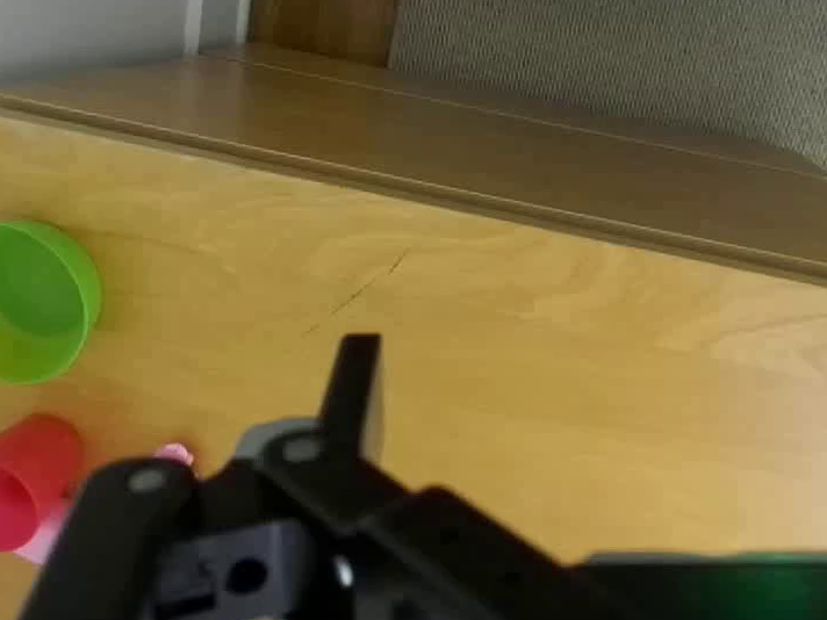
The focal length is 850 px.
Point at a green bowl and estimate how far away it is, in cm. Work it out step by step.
Pixel: (11, 301)
Edge pixels: (9, 222), (9, 382)
Span in pixels = 382 - 222 = 160 px
True span ≈ 11.6 cm
Distance = focal length × true span / span in pixels = 850 × 11.6 / 160 = 61.6 cm
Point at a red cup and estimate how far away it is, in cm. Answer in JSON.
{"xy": [11, 481], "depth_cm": 63.3}
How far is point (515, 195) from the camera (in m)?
0.637
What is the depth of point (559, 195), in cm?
66.4
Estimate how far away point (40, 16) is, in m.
0.783
